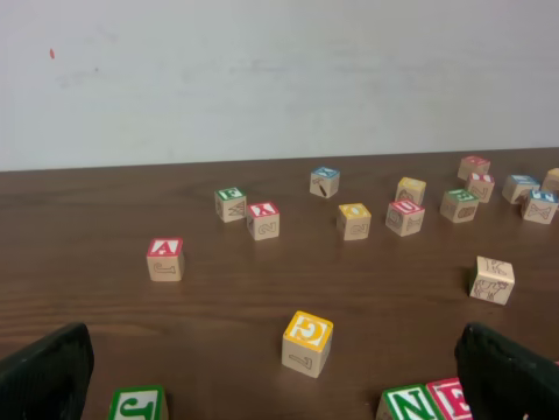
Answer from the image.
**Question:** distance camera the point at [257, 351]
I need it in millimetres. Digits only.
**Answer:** 298

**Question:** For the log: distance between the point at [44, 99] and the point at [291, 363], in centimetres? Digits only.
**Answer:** 50.7

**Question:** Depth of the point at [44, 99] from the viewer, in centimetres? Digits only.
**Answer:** 53.2

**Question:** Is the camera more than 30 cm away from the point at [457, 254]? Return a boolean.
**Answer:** true

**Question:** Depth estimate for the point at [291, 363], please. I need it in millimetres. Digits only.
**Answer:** 282

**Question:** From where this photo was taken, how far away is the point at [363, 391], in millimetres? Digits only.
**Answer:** 271

